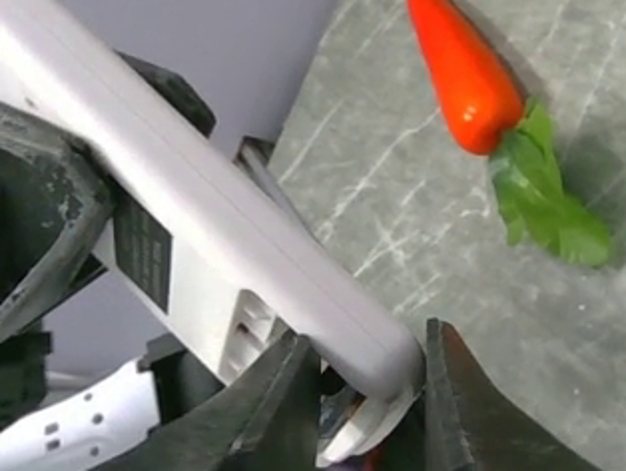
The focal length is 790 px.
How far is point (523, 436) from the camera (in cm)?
8.9
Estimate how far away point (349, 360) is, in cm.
13.3
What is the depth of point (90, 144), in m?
0.142
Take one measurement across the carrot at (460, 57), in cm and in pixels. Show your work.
Actual size ≈ 3.8 cm
Opposite edges: (430, 70), (486, 46)
Size in the image = √((486 - 430)² + (70 - 46)²) = 61 px
